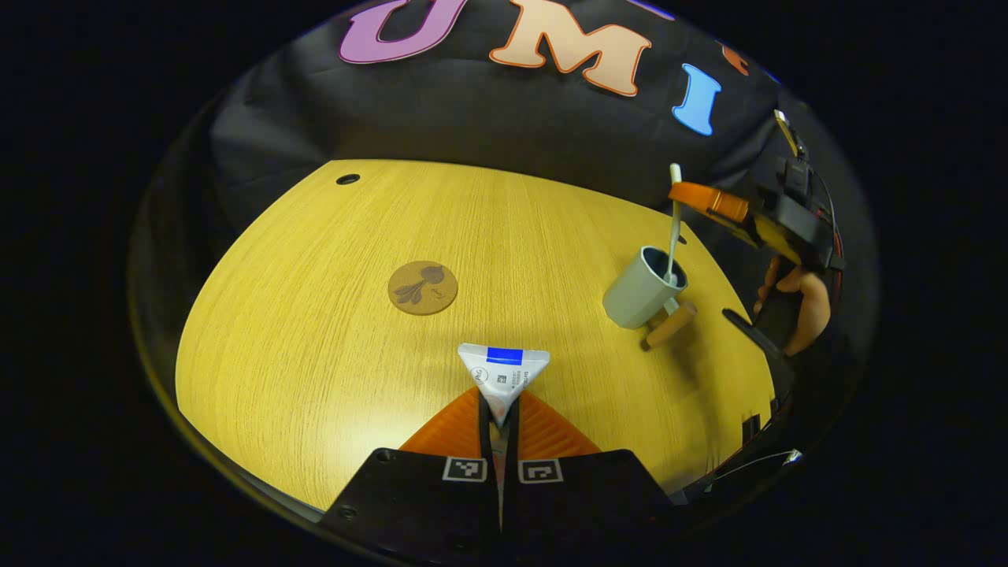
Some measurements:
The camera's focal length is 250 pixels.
Input: Is it correct to say that the pale grey-green cup sits farther from the camera than the white toothpaste tube?
Output: yes
Input: If a function returns true when its first argument is nearer the camera, does `check(the white toothpaste tube, the pale grey-green cup)` return true?
Output: yes
